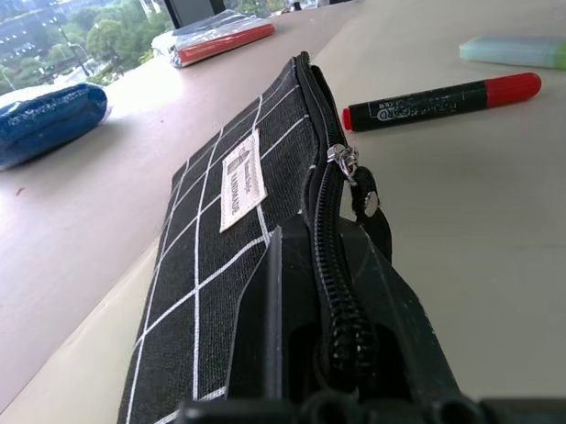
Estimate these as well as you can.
I'd like the distance from the camera to the zipper at [333, 265]. Roughly is fine. Write numbers in words.

seven centimetres

I'd like the distance from the camera to point [219, 203]. Roughly is fine. Write numbers in words.

seventeen centimetres

I'd like the distance from the camera to point [130, 126]. Roughly is fine. Write numbers in words.

forty-two centimetres

I'd like the distance from the camera to point [330, 320]. Roughly is fine. Write numbers in words.

six centimetres

I'd like the distance from the camera to point [28, 170]. Roughly is fine. Write numbers in words.

forty centimetres

